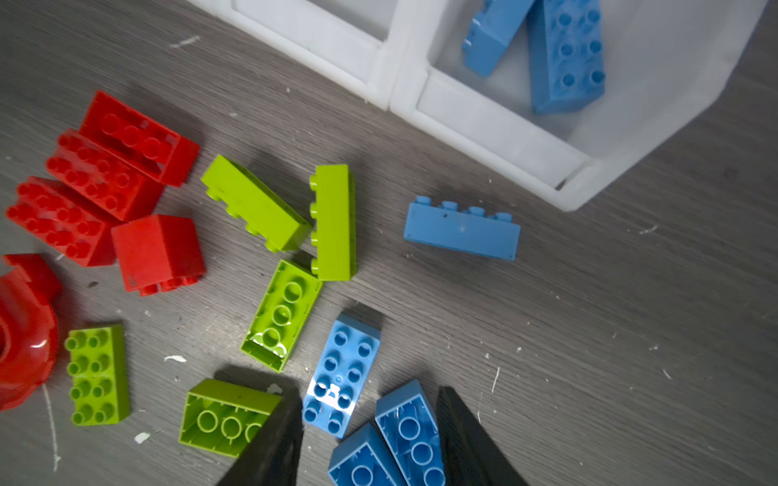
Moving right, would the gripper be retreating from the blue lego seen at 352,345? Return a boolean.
true

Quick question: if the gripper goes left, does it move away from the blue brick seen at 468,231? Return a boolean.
true

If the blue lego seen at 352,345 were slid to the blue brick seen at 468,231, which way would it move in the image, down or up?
up

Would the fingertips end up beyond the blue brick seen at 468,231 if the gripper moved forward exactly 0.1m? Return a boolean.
true

